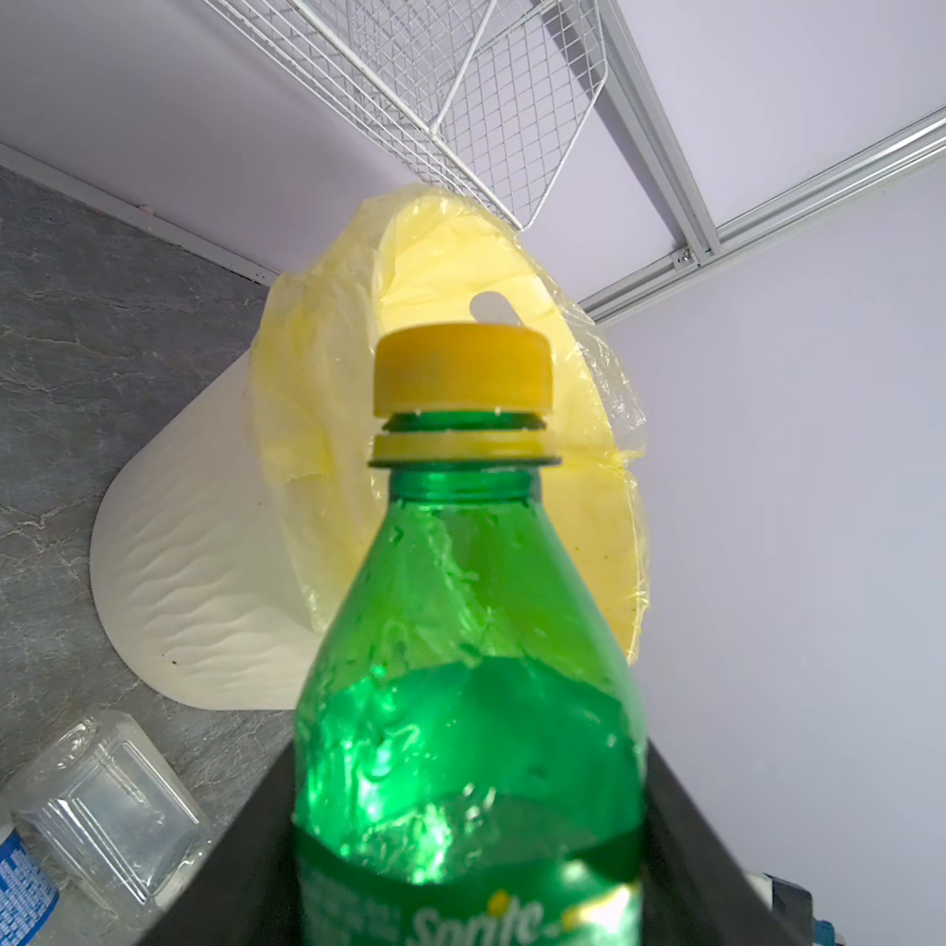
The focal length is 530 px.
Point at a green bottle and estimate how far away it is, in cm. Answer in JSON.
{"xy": [529, 872], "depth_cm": 6.3}
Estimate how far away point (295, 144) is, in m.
0.476
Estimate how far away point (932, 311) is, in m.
0.583
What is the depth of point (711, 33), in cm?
44.6
